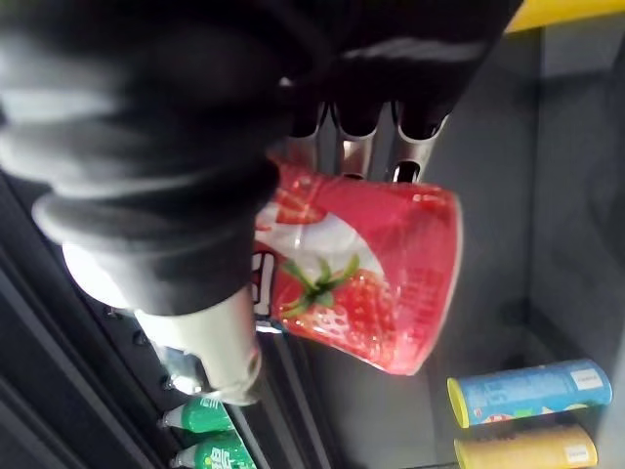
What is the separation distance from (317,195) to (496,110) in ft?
1.607

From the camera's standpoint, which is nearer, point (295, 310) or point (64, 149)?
point (64, 149)

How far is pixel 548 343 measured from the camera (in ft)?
1.677

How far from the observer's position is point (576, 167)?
395 mm

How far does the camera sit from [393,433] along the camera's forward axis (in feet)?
2.298

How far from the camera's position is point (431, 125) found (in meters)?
0.109

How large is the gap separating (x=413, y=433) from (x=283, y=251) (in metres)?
0.791

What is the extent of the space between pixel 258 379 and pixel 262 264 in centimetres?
3.5

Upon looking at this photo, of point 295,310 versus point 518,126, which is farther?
point 518,126

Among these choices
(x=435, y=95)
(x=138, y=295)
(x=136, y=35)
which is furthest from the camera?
(x=435, y=95)

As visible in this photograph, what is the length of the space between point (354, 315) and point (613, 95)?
44.8cm

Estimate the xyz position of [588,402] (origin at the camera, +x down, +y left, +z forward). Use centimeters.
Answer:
(21.1, -38.4, 39.3)

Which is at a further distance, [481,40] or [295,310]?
[295,310]

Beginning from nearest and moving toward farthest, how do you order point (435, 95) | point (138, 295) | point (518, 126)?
point (138, 295) → point (435, 95) → point (518, 126)

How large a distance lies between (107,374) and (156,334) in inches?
25.08

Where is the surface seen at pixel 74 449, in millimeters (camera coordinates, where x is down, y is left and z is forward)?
(336, 380, 480)

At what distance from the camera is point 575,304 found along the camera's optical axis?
43.8 centimetres

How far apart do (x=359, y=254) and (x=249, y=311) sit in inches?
1.42

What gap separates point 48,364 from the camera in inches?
18.37

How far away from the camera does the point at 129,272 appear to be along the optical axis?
58 millimetres

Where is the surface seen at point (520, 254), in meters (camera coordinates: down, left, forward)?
(0.015, -0.382, 0.526)

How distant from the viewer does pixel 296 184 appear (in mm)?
99

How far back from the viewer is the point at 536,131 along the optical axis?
450 mm
